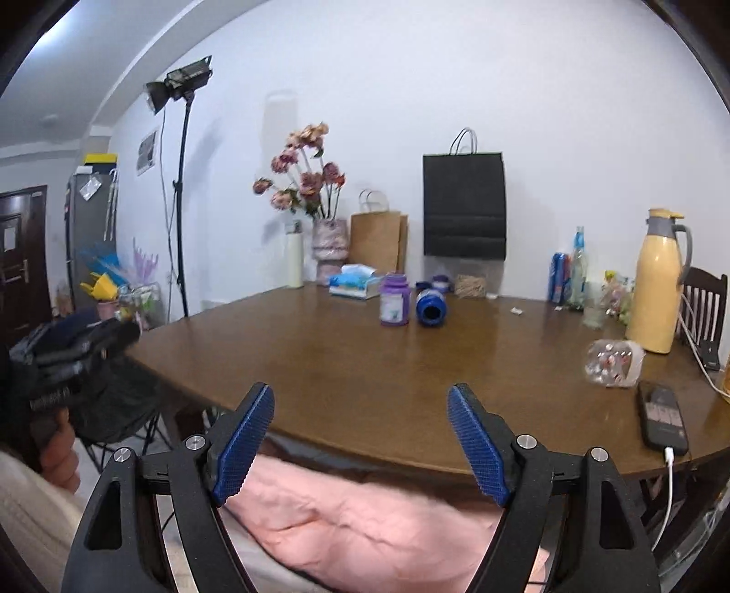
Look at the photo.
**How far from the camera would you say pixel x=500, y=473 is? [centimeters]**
6.2

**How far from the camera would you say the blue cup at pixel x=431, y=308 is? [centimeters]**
55.0

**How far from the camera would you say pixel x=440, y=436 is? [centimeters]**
23.9

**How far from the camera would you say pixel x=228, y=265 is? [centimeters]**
130.0

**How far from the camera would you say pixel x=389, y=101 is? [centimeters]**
82.7

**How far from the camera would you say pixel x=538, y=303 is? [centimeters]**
77.3

